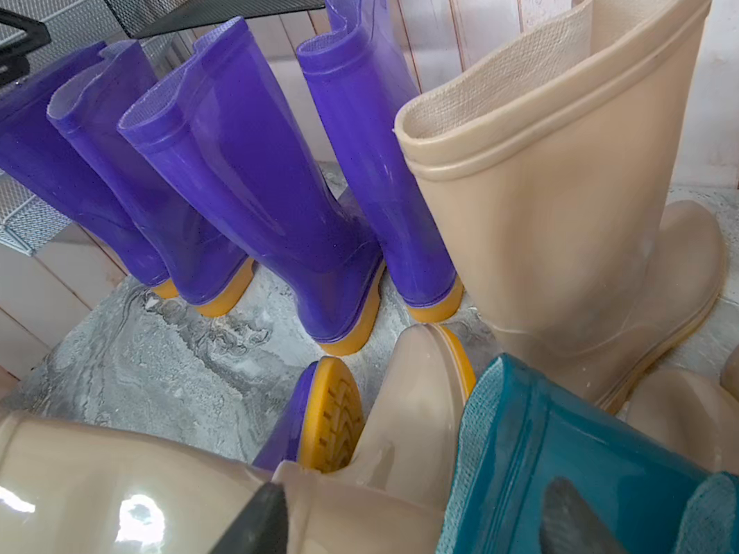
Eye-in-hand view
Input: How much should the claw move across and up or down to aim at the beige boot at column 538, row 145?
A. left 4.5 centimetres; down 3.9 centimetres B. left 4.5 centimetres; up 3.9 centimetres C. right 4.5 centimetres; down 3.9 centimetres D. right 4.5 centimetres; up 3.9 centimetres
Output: D
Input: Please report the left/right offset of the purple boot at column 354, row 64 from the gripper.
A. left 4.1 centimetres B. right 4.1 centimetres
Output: A
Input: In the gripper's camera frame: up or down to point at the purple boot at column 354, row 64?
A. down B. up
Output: B
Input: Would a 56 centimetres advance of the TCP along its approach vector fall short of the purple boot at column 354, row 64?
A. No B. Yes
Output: A
